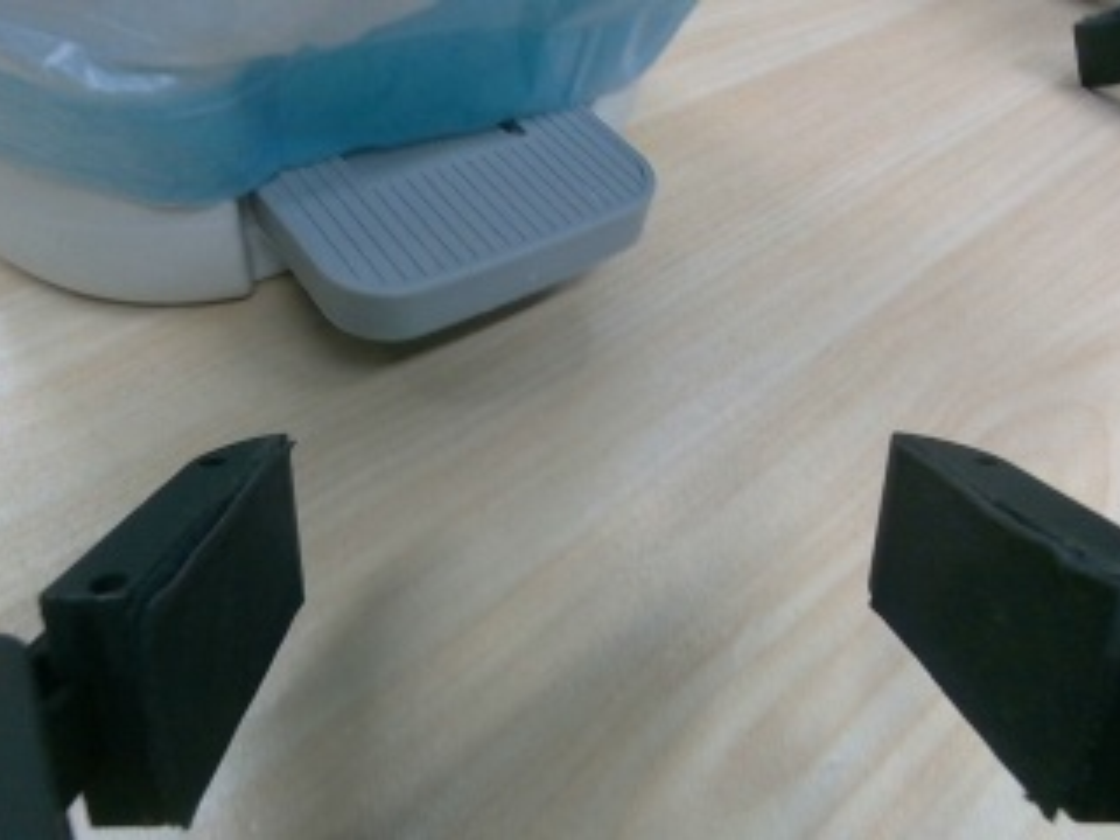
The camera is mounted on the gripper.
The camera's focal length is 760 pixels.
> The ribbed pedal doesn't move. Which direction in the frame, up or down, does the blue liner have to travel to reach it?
down
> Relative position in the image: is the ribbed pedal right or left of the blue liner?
right
